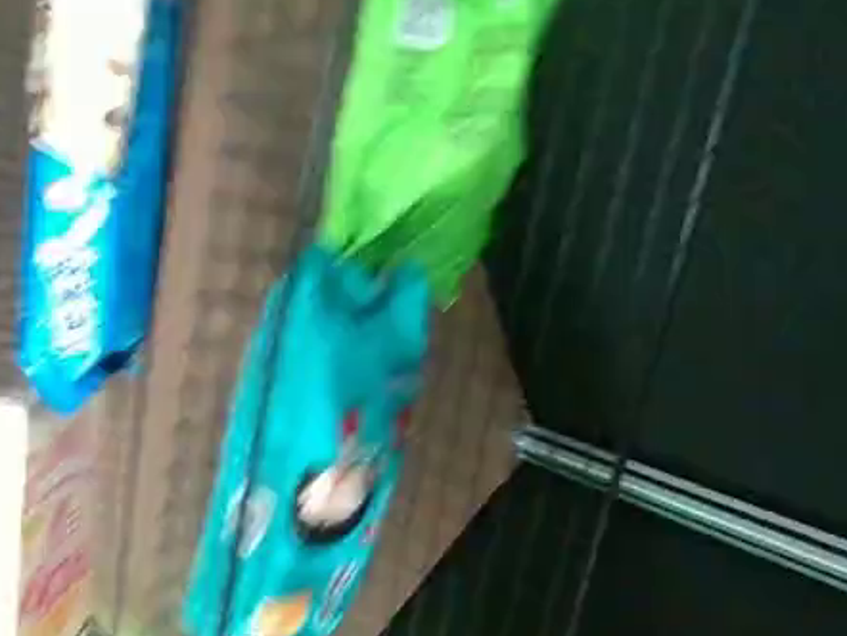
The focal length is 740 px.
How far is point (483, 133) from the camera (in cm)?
19.8
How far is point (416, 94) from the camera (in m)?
0.204
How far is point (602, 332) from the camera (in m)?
0.810
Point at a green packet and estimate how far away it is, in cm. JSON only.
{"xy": [426, 148], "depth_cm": 20.3}
